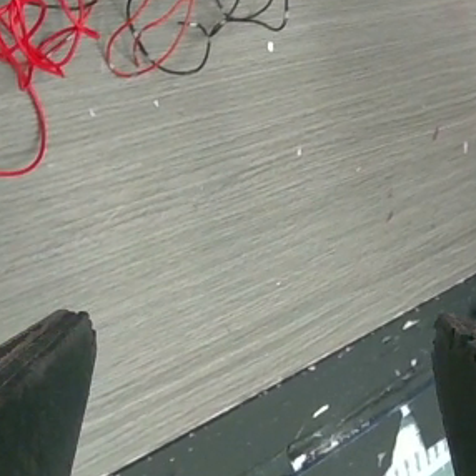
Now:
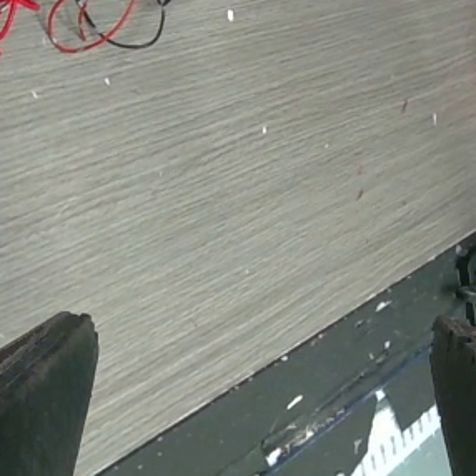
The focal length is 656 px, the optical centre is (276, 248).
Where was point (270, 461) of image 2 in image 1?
[295, 466]
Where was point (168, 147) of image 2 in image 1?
[210, 164]
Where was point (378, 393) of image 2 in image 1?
[403, 409]
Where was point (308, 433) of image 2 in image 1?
[333, 442]
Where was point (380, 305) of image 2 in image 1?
[407, 323]
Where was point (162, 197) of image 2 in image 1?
[202, 209]
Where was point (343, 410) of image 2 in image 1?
[368, 422]
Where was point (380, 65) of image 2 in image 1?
[412, 95]
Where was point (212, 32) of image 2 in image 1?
[253, 61]
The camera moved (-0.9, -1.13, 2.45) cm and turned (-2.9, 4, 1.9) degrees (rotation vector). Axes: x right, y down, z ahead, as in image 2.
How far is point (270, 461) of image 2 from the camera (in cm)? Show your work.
Same point in image 1: (295, 466)
Lens distortion: small
Corrected for the turn = (295, 466) rotated by (2.9, -4, -1.9) degrees = (256, 430)
Parallax in y = 430 - 461 = -31 px
Pixels from centre = 430 - 248 = 182 px
Depth = (focal length * move down - pixels from centre * move ahead) / parallax = (656 * (-1.13) - 182 * 2.45) / (-31) = (-741.28 - 445.9) / (-31) = -1187.18 / (-31) = 38.3 cm
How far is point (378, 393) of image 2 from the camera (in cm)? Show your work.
Same point in image 1: (403, 409)
Lens distortion: small
Corrected for the turn = (403, 409) rotated by (2.9, -4, -1.9) degrees = (360, 369)
Parallax in y = 369 - 393 = -24 px
Pixels from centre = 369 - 248 = 121 px
Depth = (focal length * move down - pixels from centre * move ahead) / parallax = (656 * (-1.13) - 121 * 2.45) / (-24) = (-741.28 - 296.45) / (-24) = -1037.73 / (-24) = 43.2 cm
